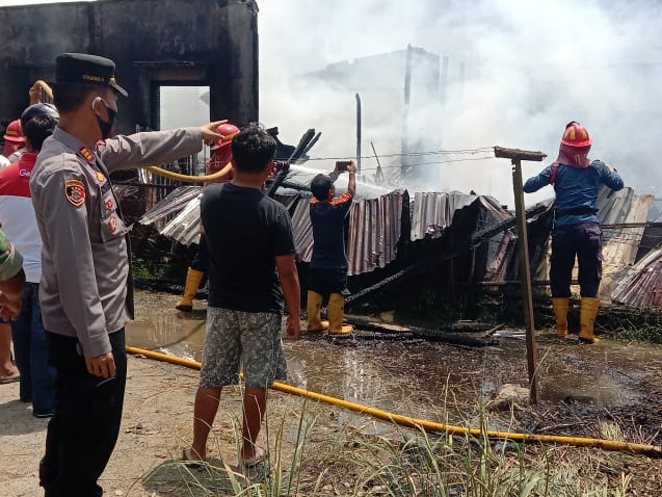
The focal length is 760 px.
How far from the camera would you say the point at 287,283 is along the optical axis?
4062 millimetres

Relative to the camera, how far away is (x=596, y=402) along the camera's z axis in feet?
18.5

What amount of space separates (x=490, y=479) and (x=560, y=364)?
4904 millimetres

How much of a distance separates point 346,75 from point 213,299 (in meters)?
27.8

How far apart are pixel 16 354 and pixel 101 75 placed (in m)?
2.50

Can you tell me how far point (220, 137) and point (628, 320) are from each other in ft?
18.6

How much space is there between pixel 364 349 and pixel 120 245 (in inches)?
171

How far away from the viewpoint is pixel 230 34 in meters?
15.7

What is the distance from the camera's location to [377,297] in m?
9.02

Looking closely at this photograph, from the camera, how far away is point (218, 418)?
504 cm

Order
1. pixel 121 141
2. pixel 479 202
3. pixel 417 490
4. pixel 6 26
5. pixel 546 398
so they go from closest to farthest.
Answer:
1. pixel 417 490
2. pixel 121 141
3. pixel 546 398
4. pixel 479 202
5. pixel 6 26

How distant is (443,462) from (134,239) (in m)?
8.39

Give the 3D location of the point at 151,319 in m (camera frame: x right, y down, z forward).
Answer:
(-1.99, 0.80, 8.46)

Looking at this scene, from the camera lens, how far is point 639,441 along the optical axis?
4.40m

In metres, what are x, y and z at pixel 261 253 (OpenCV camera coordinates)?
(-0.37, 0.03, 4.03)

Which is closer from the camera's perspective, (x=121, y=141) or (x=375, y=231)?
(x=121, y=141)

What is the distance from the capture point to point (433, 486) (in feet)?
7.82

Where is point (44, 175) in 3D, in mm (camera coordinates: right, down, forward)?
(-1092, -276, 2963)

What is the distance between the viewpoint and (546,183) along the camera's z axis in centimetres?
796

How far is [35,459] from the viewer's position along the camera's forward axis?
169 inches

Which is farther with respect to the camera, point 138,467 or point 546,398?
point 546,398

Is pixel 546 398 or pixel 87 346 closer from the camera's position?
pixel 87 346

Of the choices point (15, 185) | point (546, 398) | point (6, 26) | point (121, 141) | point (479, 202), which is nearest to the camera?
point (121, 141)
